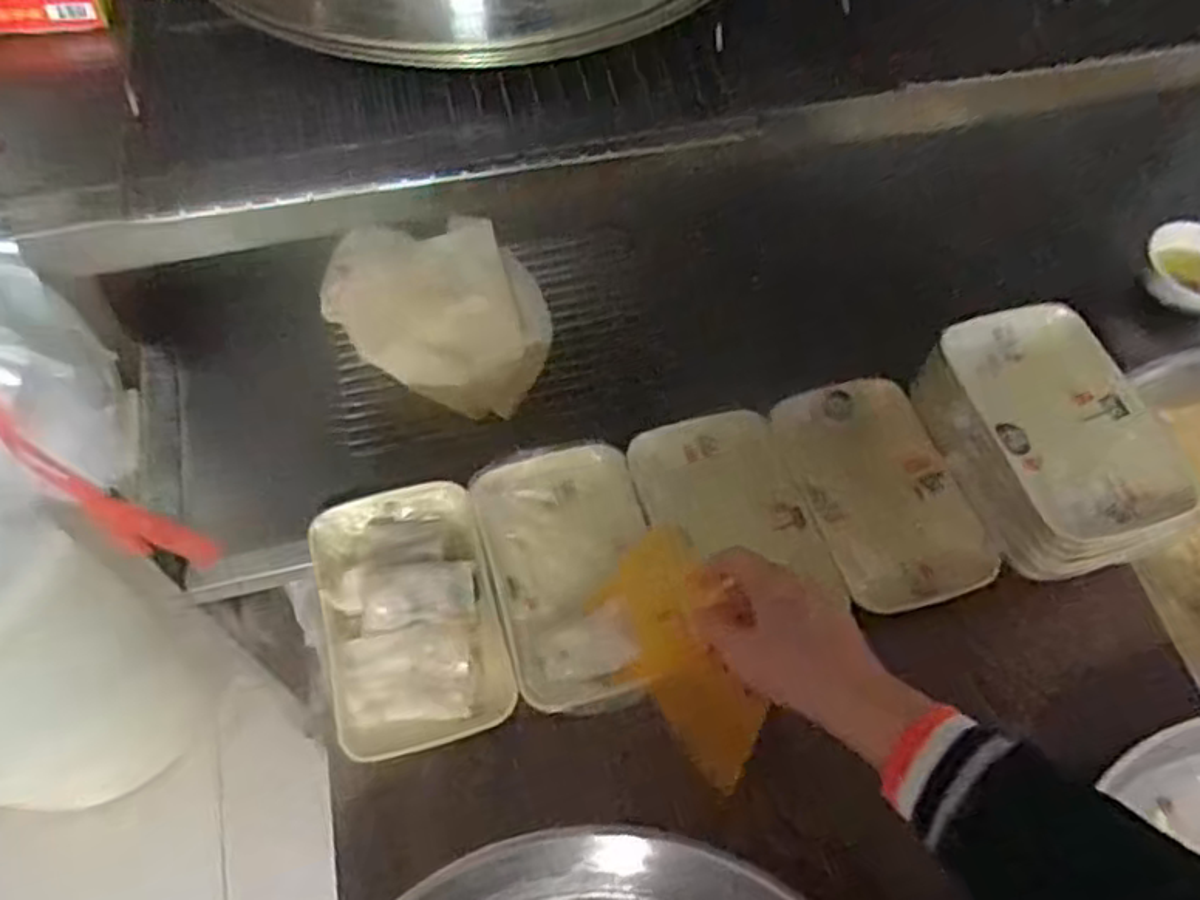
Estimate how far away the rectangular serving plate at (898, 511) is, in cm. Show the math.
Opposite edges: (831, 384), (939, 603)
Real size ≈ 18.6 cm
Size in the image = √((939 - 831)² + (603 - 384)²) = 244 px
Focal length ≈ 900 px
Distance from the camera = focal length × real size / size in the image = 900 × 18.6 / 244 = 68.6 cm
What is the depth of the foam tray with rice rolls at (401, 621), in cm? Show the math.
Opposite edges: (372, 493), (436, 746)
Real size ≈ 17.9 cm
Size in the image = √((436 - 372)² + (746 - 493)²) = 261 px
Distance from the camera = focal length × real size / size in the image = 900 × 17.9 / 261 = 61.7 cm
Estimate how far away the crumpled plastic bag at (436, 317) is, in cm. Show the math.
Opposite edges: (321, 314), (550, 314)
Real size ≈ 23.4 cm
Size in the image = 550 - 321 = 229 px
Distance from the camera = focal length × real size / size in the image = 900 × 23.4 / 229 = 92.0 cm
